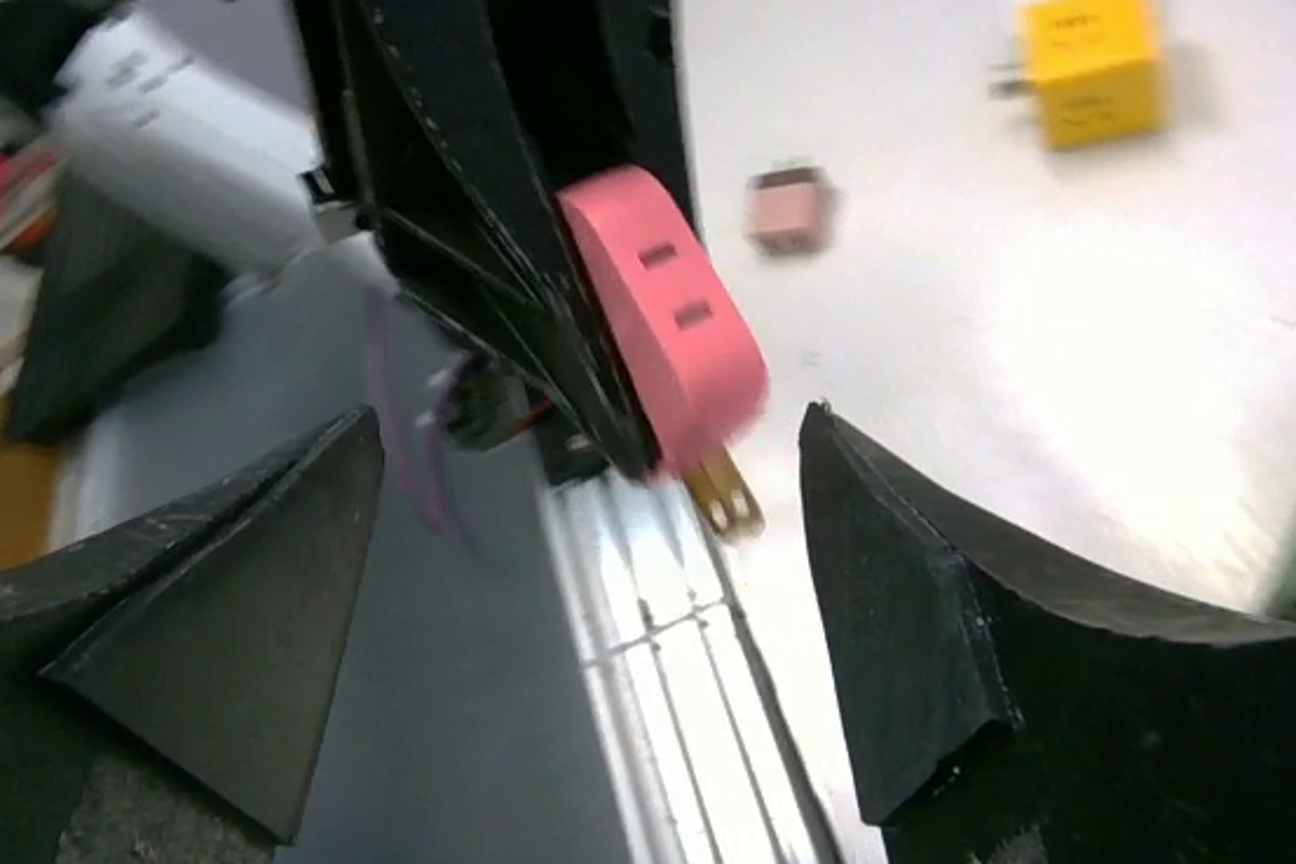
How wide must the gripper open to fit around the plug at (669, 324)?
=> 22 mm
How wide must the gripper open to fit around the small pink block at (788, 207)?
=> 51 mm
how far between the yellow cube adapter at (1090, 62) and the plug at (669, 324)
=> 391 mm
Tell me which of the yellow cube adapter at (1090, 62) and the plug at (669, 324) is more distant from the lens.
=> the yellow cube adapter
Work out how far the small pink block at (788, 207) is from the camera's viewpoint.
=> 554 mm
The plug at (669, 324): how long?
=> 54 mm
